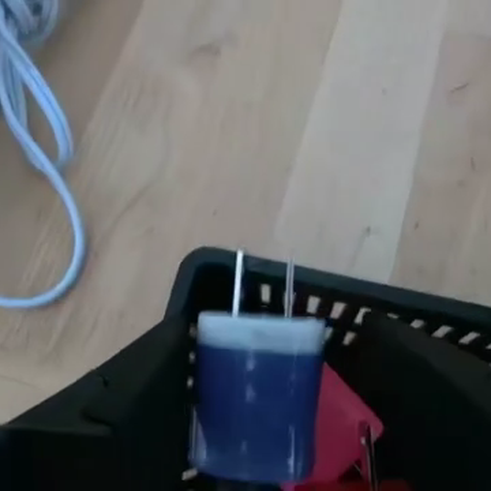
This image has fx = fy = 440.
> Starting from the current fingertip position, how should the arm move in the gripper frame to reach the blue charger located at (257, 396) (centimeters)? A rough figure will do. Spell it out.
Left: one centimetre, down: zero centimetres, back: two centimetres
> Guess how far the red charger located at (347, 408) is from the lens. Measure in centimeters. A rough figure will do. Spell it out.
Twelve centimetres
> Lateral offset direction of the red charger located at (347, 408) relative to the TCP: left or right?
Right
